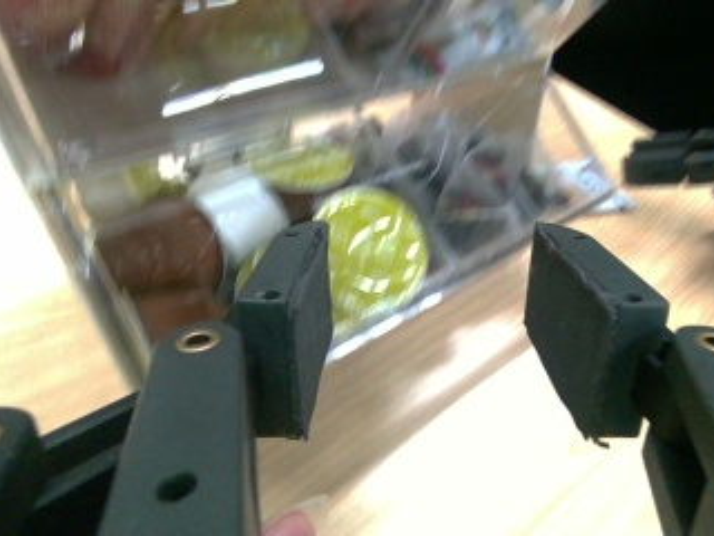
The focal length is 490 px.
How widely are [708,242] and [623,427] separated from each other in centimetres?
38.5

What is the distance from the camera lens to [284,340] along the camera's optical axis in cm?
8.1

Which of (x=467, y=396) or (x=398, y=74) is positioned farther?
(x=467, y=396)

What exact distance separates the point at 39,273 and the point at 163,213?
0.143m

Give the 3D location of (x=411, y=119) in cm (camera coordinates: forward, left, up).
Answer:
(26.3, -3.0, 8.1)

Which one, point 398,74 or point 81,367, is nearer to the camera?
point 398,74

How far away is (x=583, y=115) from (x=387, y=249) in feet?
1.285

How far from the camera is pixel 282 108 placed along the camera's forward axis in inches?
7.68

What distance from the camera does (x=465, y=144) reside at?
27.5 centimetres

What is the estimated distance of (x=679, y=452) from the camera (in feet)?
0.221

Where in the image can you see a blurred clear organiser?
(262, 135)

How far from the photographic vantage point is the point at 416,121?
10.38 inches

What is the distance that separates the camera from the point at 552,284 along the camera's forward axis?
0.097 meters

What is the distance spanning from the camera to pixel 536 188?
274 mm

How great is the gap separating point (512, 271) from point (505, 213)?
3.54 inches

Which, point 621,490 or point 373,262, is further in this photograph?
point 621,490

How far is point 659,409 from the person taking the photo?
7.1cm

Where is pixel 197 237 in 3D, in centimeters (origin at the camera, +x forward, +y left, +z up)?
(20.8, 6.6, 1.3)
